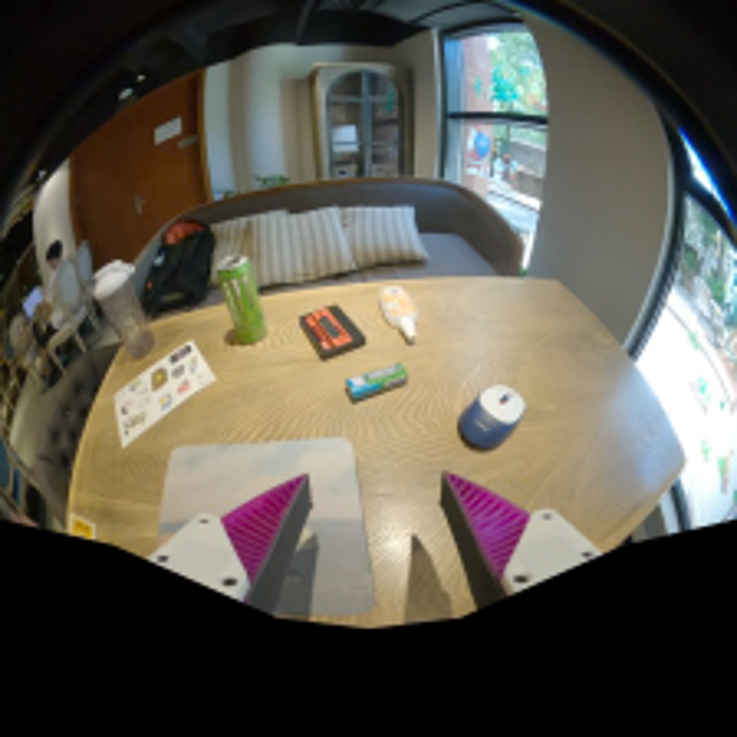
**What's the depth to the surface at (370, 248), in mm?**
1105

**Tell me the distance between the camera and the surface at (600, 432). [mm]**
316

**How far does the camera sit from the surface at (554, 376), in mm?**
400

